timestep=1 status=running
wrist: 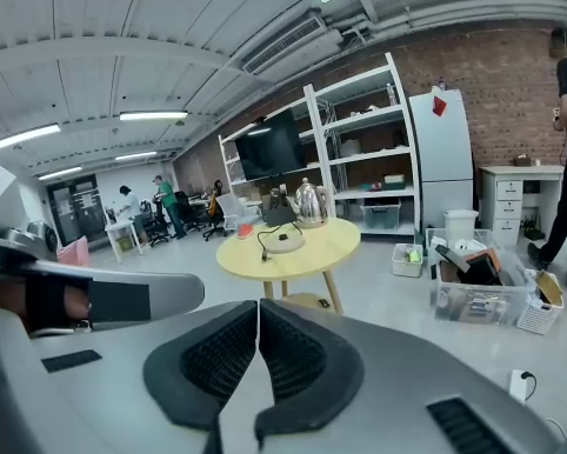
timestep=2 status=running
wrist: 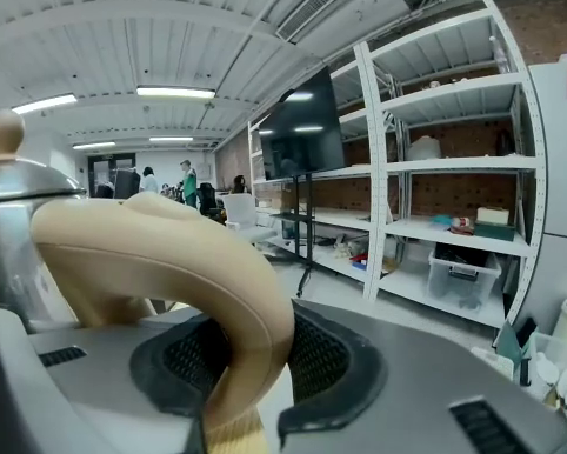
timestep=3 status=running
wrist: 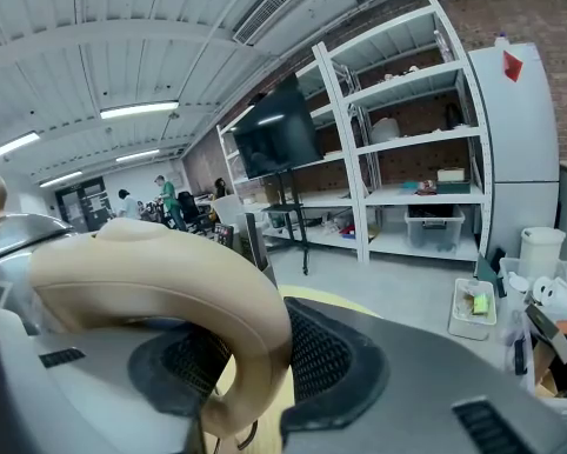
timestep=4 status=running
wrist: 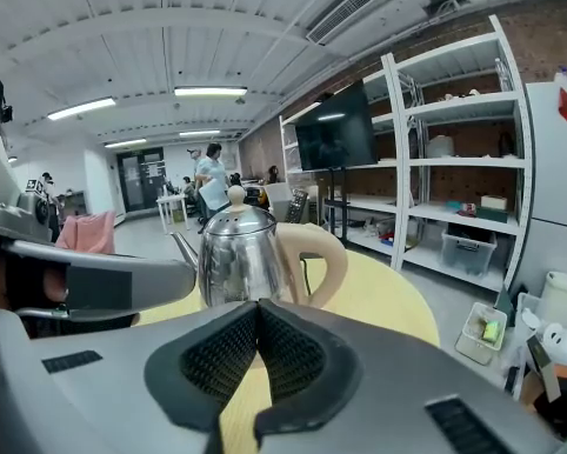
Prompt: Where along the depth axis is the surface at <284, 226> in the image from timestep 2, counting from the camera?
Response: 2.42m

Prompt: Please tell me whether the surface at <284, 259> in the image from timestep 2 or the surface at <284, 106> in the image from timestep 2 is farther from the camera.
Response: the surface at <284, 259> in the image from timestep 2

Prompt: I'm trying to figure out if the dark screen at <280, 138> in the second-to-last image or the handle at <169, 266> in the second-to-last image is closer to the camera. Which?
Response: the handle

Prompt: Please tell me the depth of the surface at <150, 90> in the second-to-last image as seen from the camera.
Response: 1.84m

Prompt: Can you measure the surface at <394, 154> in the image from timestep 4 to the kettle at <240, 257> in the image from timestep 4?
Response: 2.43m

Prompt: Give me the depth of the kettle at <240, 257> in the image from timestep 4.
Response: 0.19m

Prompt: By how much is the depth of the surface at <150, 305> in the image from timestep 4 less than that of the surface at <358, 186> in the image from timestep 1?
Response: 2.45m

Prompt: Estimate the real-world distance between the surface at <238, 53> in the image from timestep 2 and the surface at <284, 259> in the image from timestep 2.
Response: 2.82m

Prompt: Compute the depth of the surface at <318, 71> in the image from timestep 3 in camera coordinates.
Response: 1.31m

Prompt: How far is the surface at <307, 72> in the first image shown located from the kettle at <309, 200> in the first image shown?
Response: 2.63m

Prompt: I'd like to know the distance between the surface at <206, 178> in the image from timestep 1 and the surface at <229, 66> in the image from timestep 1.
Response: 3.48m

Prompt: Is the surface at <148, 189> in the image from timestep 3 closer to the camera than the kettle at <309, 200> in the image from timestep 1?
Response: no

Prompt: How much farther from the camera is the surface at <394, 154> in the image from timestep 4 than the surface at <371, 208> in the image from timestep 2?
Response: 0.71m

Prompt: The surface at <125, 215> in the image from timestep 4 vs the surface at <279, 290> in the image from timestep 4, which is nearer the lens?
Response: the surface at <279, 290> in the image from timestep 4

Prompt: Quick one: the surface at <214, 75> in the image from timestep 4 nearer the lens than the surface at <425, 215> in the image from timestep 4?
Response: no

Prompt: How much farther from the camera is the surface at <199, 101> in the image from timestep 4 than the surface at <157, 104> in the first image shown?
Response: 0.77m

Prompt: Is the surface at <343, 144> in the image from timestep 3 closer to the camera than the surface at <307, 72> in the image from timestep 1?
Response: yes

